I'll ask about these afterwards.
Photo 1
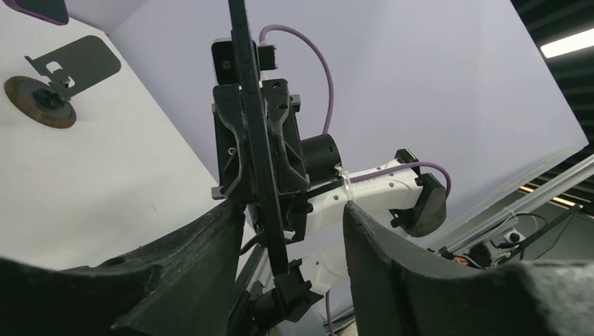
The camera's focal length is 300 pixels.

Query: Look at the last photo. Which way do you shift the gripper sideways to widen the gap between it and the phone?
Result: Right.
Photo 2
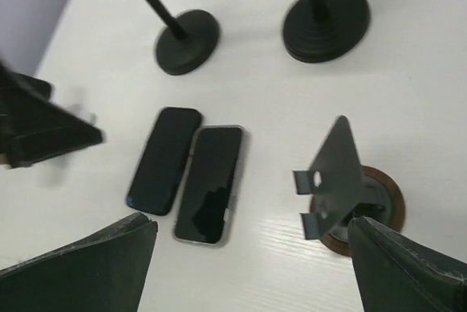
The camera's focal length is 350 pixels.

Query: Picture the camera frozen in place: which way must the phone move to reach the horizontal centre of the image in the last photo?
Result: Right.
